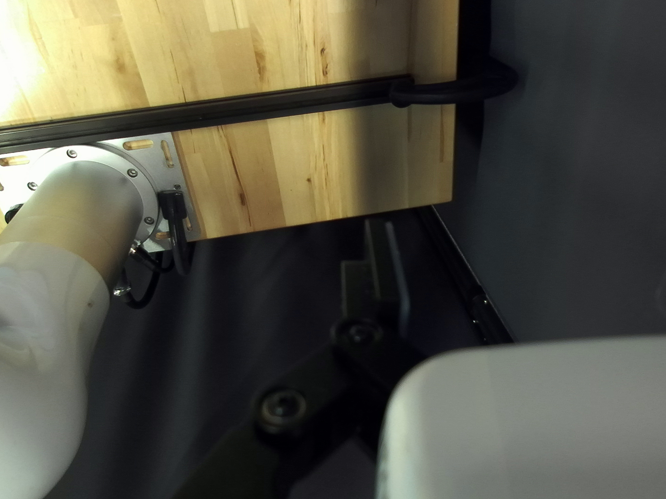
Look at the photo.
<question>Say the depth of point (406, 124). (in cm)</question>
<answer>50</answer>
<question>Is point (114, 380) in front of point (385, 455), as seen from the camera?</question>
<answer>no</answer>
<question>Along the optical axis, what's the offset from point (439, 146) to point (112, 410) (cm)?</question>
<answer>12</answer>
